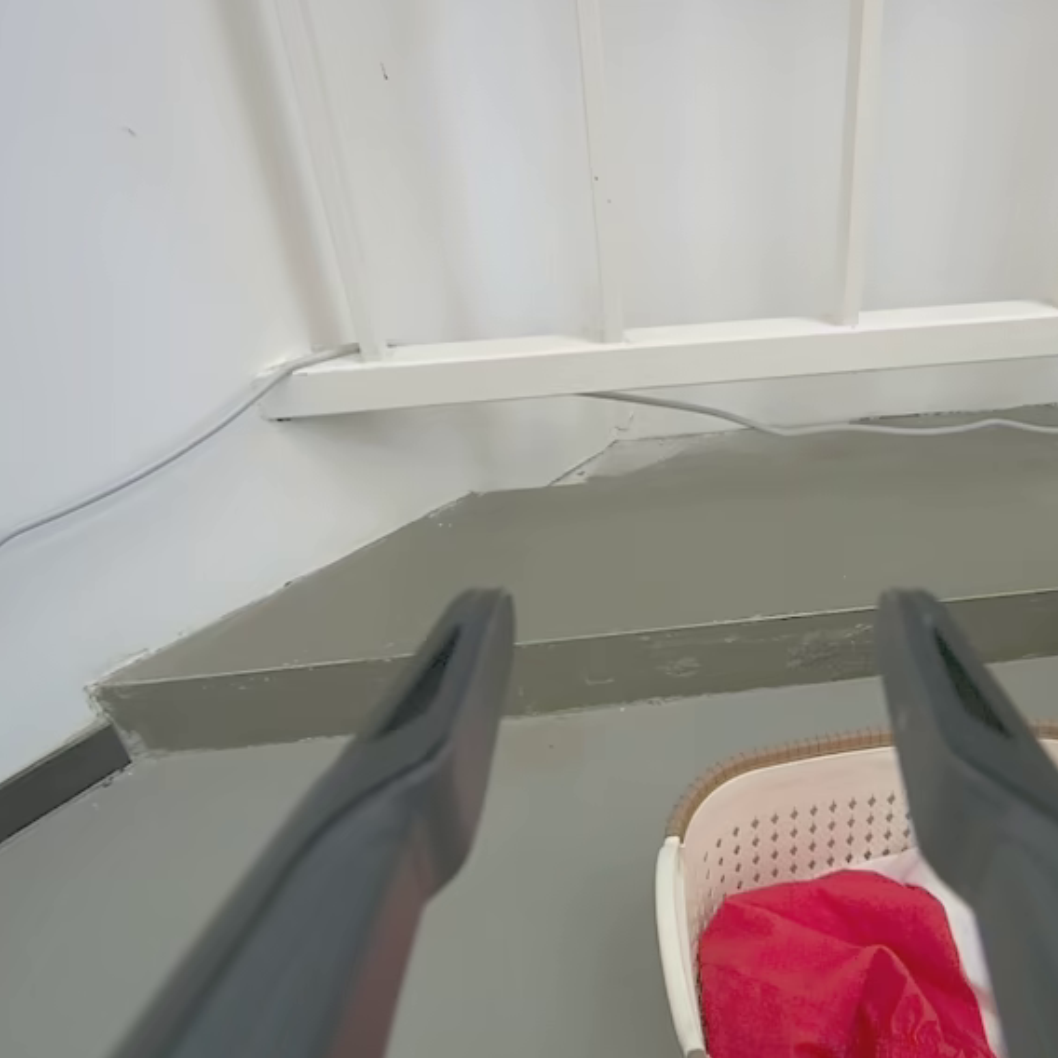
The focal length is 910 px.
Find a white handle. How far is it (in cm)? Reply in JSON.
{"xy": [677, 947], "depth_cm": 42.1}
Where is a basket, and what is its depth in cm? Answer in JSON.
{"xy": [792, 813], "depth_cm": 55.4}
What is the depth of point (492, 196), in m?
0.832
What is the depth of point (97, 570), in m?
0.678
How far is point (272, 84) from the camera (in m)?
0.643
